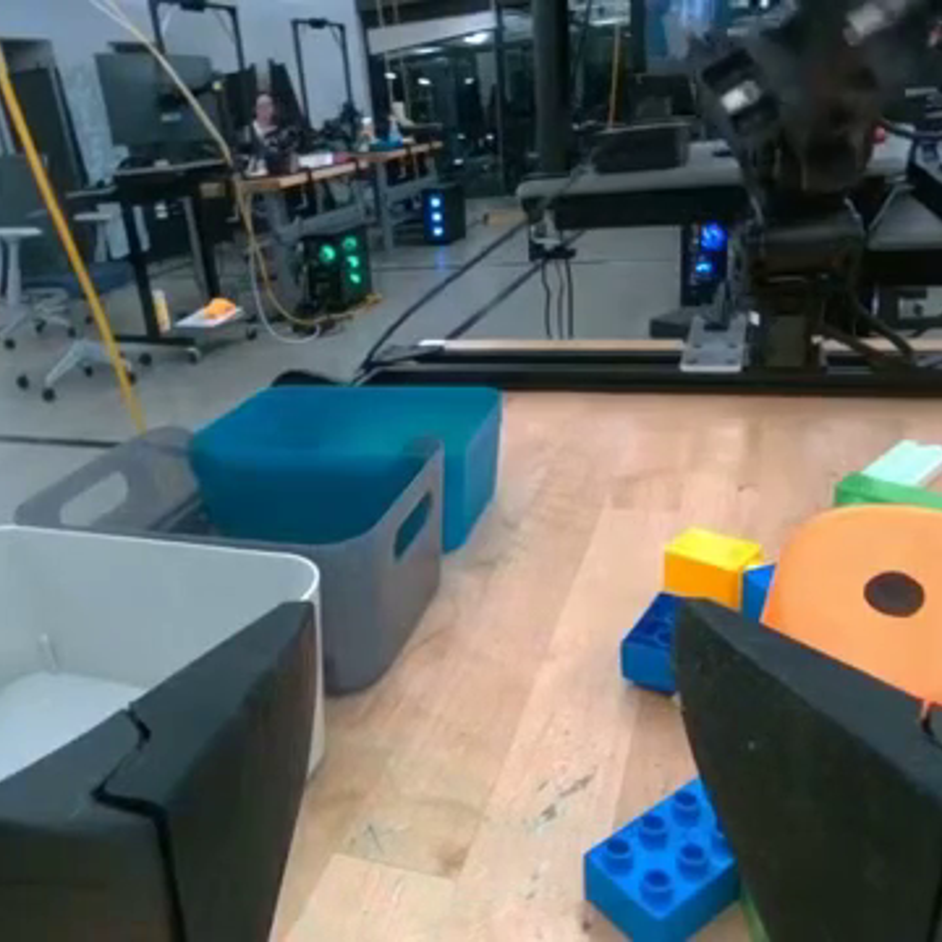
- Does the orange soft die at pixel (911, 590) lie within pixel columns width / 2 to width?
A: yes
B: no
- A
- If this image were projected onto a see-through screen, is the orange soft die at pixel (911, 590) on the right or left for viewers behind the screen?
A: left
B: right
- A
